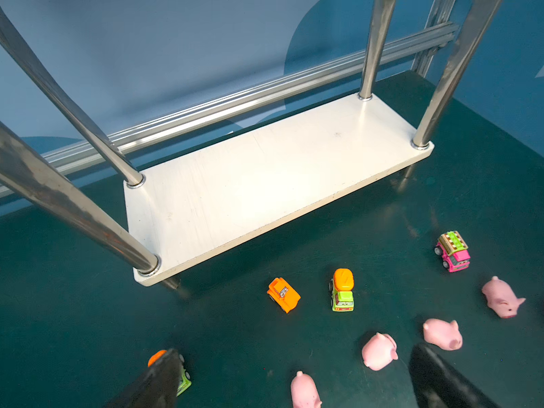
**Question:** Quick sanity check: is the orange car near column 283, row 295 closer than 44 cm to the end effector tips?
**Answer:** yes

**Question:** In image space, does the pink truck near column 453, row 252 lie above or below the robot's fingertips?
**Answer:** above

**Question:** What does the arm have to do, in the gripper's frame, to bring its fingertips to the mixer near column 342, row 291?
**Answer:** 6.8 cm right, then 12.5 cm down, then 17.4 cm forward

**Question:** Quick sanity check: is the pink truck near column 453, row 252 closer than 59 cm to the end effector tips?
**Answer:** yes

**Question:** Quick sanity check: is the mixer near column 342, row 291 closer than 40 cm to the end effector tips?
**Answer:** yes

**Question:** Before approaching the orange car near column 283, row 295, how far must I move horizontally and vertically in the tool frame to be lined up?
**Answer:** 1.0 cm left, then 13.2 cm down

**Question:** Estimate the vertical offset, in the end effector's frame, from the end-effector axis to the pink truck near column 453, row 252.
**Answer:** 9.3 cm down

